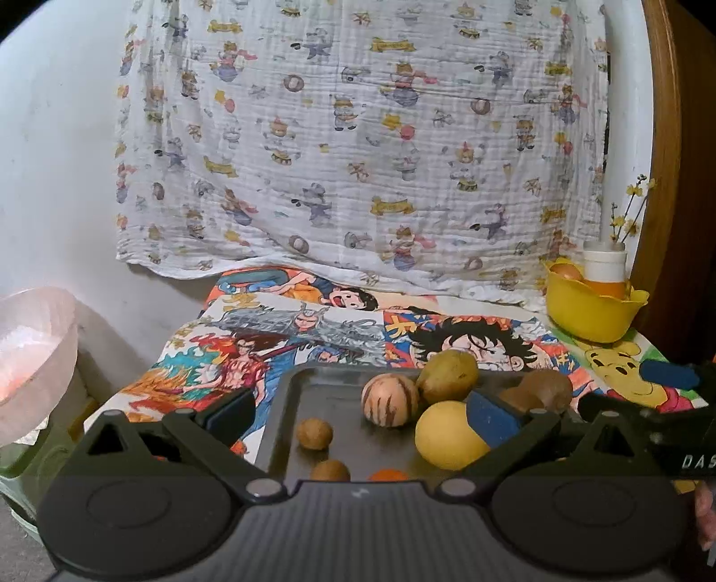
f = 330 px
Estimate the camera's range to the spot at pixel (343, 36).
419 millimeters
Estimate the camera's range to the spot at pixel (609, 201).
520 millimeters
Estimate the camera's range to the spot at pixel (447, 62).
431 millimeters
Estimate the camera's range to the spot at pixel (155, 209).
541 millimeters
